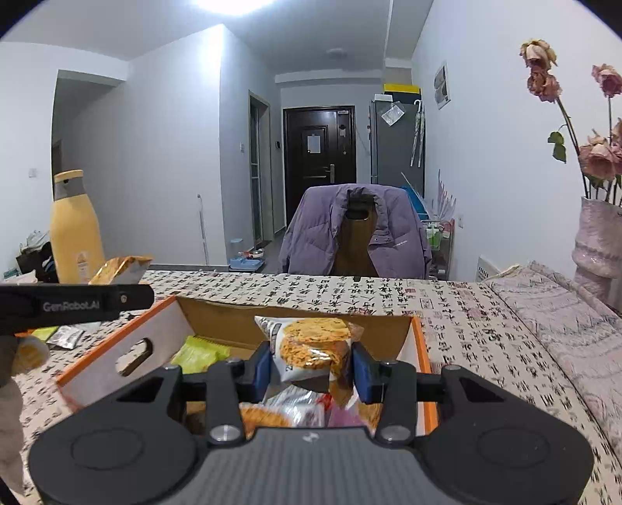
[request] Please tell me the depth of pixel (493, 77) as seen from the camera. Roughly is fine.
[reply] around 90cm
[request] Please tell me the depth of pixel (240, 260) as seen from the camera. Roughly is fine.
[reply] around 285cm
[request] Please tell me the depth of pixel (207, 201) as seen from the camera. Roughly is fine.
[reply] around 264cm
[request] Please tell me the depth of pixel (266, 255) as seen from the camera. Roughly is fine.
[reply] around 341cm
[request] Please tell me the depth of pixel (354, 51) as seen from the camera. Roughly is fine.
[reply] around 284cm
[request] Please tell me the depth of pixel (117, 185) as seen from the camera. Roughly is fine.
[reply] around 268cm
